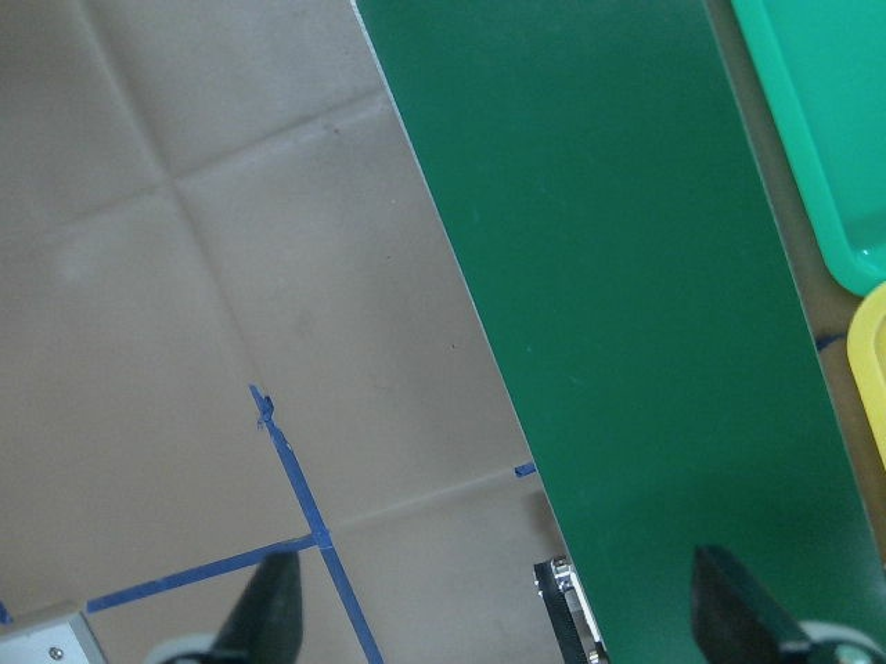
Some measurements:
gripper-frame in-plane end effector move to the long dark-green conveyor belt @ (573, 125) = Right: 1.9 inches / up: 5.6 inches.
